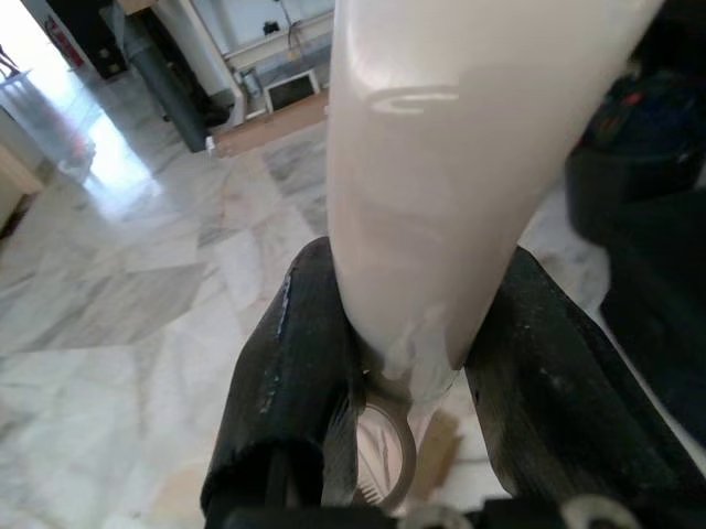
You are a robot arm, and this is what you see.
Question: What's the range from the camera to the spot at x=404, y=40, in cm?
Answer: Depth: 7.5 cm.

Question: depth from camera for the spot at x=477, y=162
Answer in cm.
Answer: 8.2 cm.

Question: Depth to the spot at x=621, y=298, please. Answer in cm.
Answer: Somewhere near 82.6 cm.

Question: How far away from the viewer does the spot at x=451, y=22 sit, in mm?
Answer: 71 mm.

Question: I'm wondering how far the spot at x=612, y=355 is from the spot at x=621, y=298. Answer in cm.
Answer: It's about 86.0 cm.

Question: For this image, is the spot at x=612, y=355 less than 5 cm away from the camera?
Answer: No

